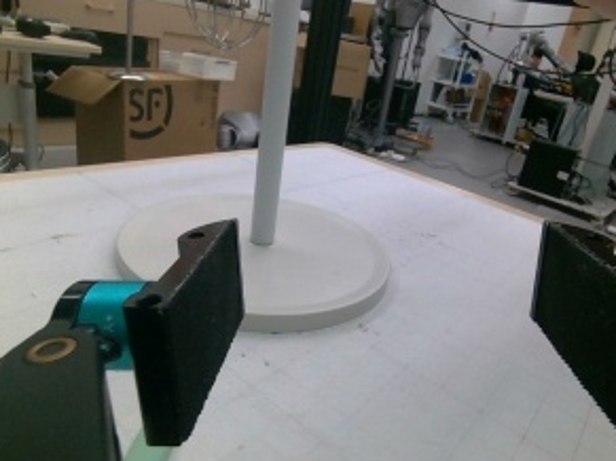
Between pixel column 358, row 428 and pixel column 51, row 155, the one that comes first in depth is pixel column 358, row 428.
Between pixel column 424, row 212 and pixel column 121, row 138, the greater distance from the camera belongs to pixel column 121, row 138.
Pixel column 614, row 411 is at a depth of 0.07 meters.
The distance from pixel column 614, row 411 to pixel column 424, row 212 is 0.47 meters.
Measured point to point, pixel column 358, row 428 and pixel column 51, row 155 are 2.51 meters apart.
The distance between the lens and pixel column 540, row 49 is 4.37 meters.
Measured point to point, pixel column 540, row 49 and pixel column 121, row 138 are 4.24 meters apart.
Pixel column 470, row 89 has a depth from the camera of 4.75 meters.
